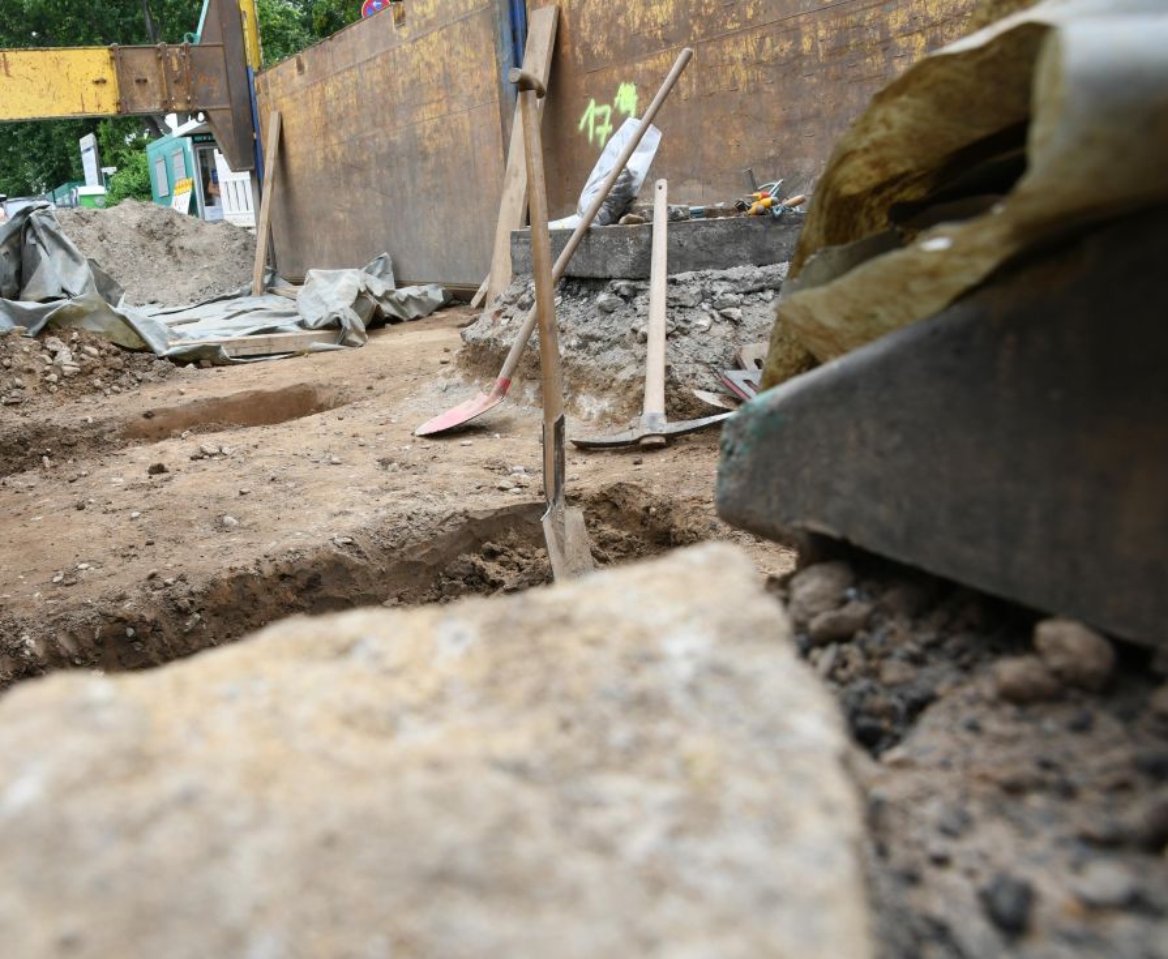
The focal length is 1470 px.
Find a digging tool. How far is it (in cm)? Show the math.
Pixel: (551, 373)
Endpoints: (523, 72), (567, 577)
Apparent span = sqrt((567 - 523)^2 + (577 - 72)^2) = 507 px
Physical span ≈ 112.3 cm
Depth = focal length * physical span / apparent span = 1470 * 112.3 / 507 = 325.6 cm
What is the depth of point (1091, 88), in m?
1.687
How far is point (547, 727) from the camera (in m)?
1.751
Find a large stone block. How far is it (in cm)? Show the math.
Pixel: (681, 247)
Endpoints: (512, 257), (796, 239)
Apparent span = sqrt((796 - 512)^2 + (257 - 239)^2) = 285 px
Physical span ≈ 80.2 cm
Depth = focal length * physical span / apparent span = 1470 * 80.2 / 285 = 413.7 cm
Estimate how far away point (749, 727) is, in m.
1.745
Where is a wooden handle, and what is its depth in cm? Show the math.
Pixel: (540, 262)
Endpoints: (527, 90), (548, 435)
Apparent span = sqrt((548 - 527)^2 + (435 - 90)^2) = 346 px
Physical span ≈ 78.3 cm
Depth = focal length * physical span / apparent span = 1470 * 78.3 / 346 = 332.7 cm
